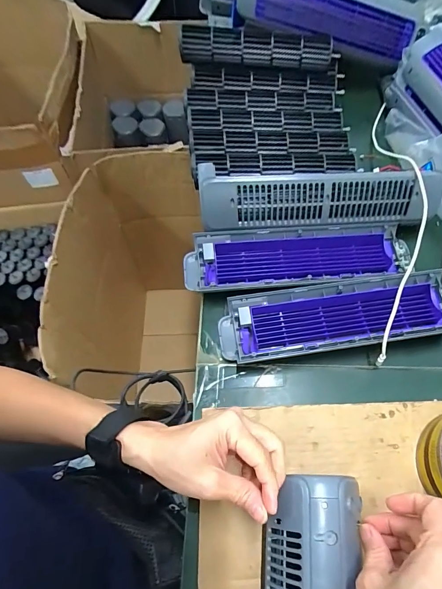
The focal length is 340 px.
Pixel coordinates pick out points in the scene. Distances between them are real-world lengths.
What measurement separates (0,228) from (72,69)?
1.477 ft

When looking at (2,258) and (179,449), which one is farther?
(2,258)

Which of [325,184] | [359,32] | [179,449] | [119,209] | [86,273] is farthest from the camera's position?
[119,209]

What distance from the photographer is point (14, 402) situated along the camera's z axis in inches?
12.35

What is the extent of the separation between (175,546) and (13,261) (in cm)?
90.1

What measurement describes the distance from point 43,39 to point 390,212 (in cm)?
109.1

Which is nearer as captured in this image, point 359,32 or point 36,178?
point 359,32

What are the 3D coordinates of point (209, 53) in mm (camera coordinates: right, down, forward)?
(-6, -326, 566)

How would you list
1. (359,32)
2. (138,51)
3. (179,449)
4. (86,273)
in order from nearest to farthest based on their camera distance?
(179,449) < (359,32) < (86,273) < (138,51)

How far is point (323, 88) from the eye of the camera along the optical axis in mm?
575

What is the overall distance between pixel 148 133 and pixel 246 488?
3.559 feet

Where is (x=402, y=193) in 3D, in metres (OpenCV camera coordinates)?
(0.232, -0.119, 0.428)

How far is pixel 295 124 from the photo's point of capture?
0.54 meters

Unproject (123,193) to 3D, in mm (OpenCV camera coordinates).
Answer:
(-215, -216, 905)

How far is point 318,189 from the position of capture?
16.91 inches

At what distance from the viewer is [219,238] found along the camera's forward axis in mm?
445

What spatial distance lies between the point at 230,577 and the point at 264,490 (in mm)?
114

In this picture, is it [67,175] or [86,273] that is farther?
[67,175]

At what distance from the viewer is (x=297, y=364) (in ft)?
1.25

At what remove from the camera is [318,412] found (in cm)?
34.4

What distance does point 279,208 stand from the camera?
1.451ft

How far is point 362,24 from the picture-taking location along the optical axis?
0.56 metres

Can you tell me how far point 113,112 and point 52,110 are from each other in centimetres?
24.9
